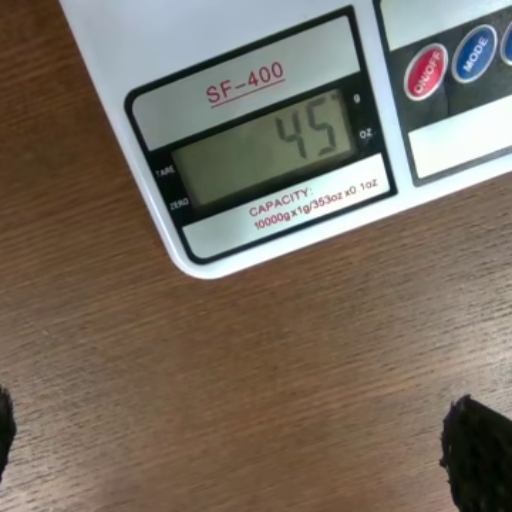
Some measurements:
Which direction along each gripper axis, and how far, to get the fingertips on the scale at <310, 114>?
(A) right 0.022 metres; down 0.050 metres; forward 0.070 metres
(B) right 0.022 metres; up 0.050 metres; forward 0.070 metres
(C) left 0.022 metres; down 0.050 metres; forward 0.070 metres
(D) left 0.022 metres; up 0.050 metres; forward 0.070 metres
B
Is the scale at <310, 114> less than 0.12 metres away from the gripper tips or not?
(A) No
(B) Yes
B
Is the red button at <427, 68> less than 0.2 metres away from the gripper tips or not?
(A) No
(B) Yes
B
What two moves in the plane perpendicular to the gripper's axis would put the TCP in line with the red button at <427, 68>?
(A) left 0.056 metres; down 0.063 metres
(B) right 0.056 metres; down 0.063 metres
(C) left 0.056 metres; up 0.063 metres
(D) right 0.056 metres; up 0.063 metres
D
